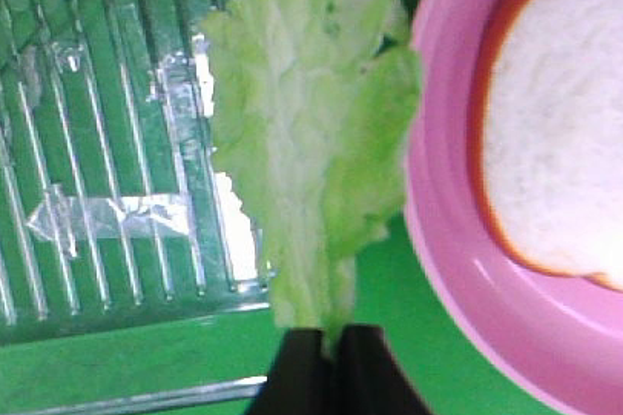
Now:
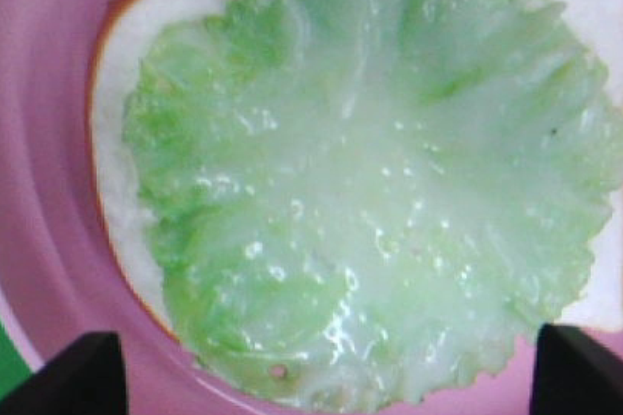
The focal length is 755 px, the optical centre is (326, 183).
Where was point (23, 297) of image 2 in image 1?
[419, 192]
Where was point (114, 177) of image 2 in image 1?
[501, 114]
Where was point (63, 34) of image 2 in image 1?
[480, 1]
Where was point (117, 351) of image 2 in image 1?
on the gripper
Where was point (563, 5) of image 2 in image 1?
out of view
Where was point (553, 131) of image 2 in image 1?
out of view
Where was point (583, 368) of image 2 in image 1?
on the gripper
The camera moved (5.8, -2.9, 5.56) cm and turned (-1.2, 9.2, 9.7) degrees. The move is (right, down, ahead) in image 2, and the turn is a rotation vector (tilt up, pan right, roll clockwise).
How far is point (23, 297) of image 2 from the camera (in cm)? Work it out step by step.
Match in image 1: (419, 192)
Lens distortion: small
With the camera's turn undone = (419, 192) rotated by (1.2, -9.2, -9.7) degrees = (297, 171)
Shift in x = 297 - 23 = 274 px
Pixels from centre = 297 - 326 = -29 px
Depth = (focal length * move right - pixels from centre * move ahead) / shift = (755 * 5.8 - (-29) * 5.56) / 274 = (4379 - (-161.24)) / 274 = 4540.24 / 274 = 16.6 cm
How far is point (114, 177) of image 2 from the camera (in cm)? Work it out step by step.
Match in image 1: (501, 114)
Lens distortion: small
With the camera's turn undone = (501, 114) rotated by (1.2, -9.2, -9.7) degrees = (363, 82)
Shift in x = 363 - 114 = 249 px
Pixels from centre = 363 - 326 = 37 px
Depth = (focal length * move right - pixels from centre * move ahead) / shift = (755 * 5.8 - 37 * 5.56) / 249 = (4379 - 205.72) / 249 = 4173.28 / 249 = 16.8 cm
